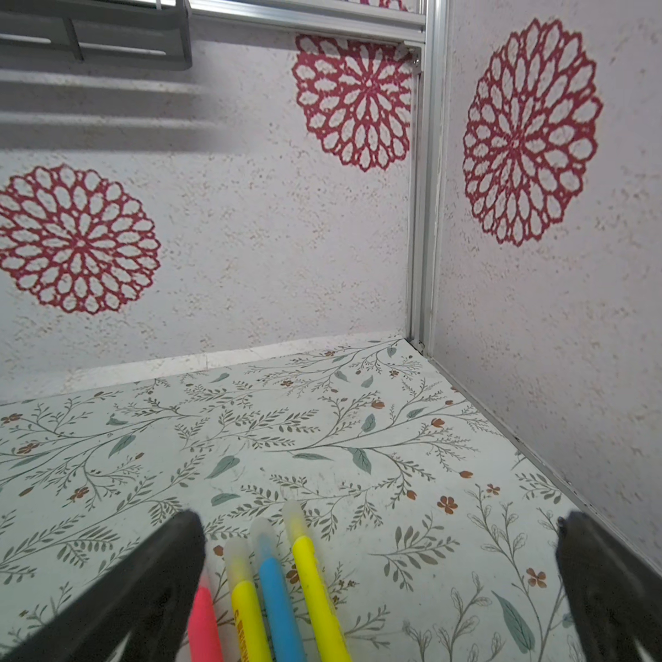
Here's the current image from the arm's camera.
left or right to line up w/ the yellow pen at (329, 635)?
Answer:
left
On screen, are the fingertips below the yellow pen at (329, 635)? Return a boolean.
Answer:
false
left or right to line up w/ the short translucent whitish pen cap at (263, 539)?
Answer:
left
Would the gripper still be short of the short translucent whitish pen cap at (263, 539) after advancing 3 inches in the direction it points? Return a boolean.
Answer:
true
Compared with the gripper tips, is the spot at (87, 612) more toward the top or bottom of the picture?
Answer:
bottom
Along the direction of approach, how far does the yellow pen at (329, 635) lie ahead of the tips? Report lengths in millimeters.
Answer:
53 millimeters
